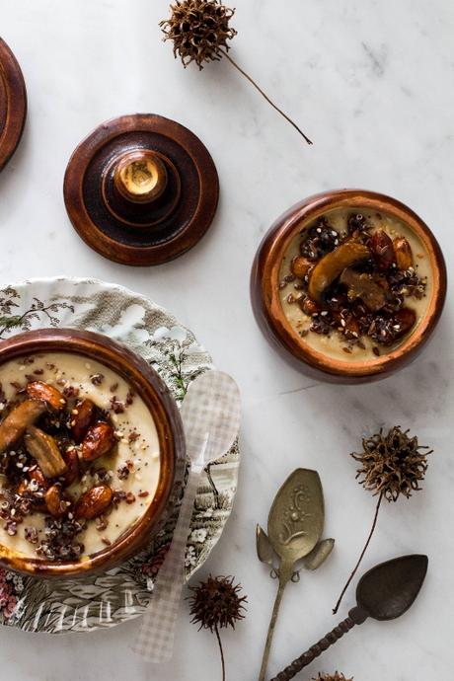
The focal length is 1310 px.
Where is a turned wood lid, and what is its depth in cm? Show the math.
Location: (140, 189)
Edges: (63, 189), (217, 189)
Span in pixels = 217 - 63 = 154 px
True span ≈ 8.7 cm
Depth = focal length × true span / span in pixels = 1310 × 8.7 / 154 = 74.0 cm
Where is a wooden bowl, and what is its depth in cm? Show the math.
Location: (278, 318)
Edges: (310, 197), (365, 381)
Span in pixels = √((365 - 310)² + (381 - 197)²) = 192 px
True span ≈ 10.2 cm
Depth = focal length × true span / span in pixels = 1310 × 10.2 / 192 = 69.6 cm
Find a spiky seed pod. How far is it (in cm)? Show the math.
Location: (388, 473)
Edges: (335, 613), (404, 431)
Span in pixels = √((404 - 335)² + (613 - 431)²) = 195 px
True span ≈ 10.9 cm
Depth = focal length × true span / span in pixels = 1310 × 10.9 / 195 = 73.2 cm
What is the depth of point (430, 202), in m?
0.759
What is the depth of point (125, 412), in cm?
65.6
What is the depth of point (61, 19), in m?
0.752
